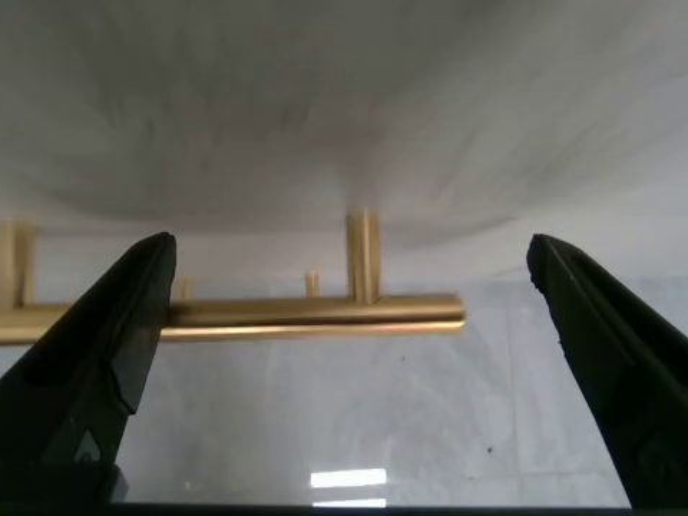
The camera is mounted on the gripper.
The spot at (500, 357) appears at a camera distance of 58.3 cm.
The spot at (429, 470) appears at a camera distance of 55.0 cm.
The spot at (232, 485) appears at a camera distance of 51.4 cm.
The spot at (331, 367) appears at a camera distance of 54.9 cm.
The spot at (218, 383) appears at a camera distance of 52.8 cm.
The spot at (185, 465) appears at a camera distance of 50.9 cm.
